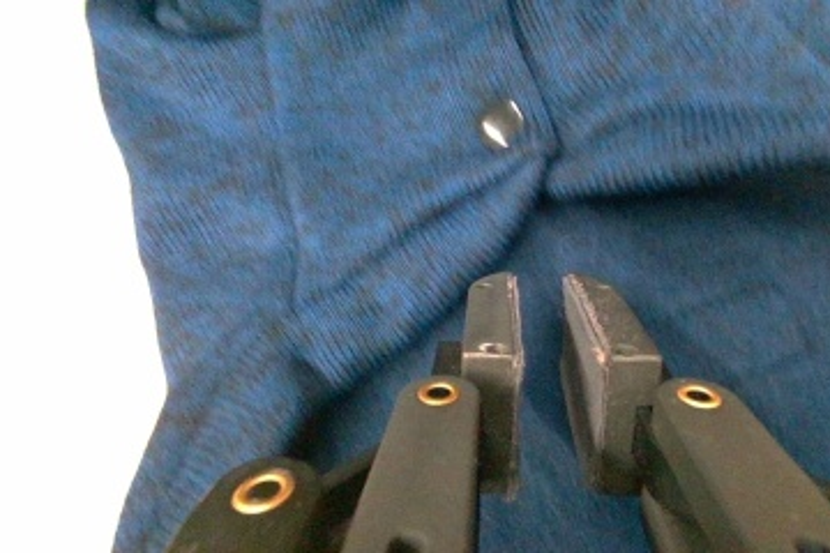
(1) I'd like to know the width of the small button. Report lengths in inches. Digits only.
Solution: 0.4
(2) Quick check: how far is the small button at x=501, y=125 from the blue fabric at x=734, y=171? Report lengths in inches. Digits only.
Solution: 1.9
